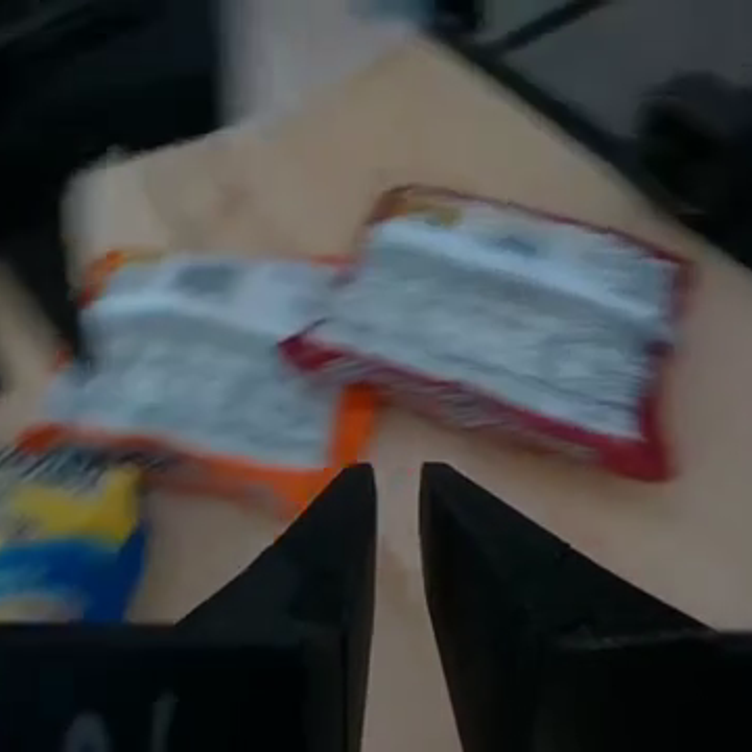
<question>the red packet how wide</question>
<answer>About 0.132 meters.</answer>
